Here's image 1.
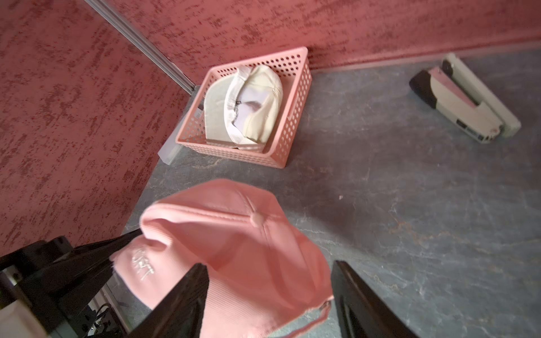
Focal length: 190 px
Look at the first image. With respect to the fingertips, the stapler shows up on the right side of the frame.
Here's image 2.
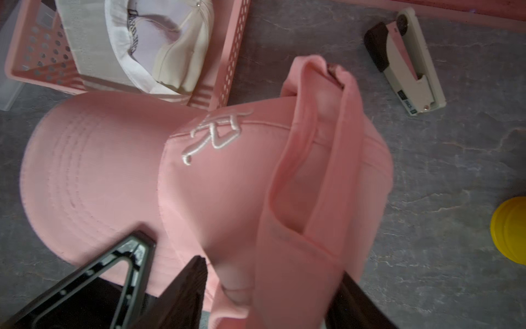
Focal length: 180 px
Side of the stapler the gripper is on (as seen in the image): left
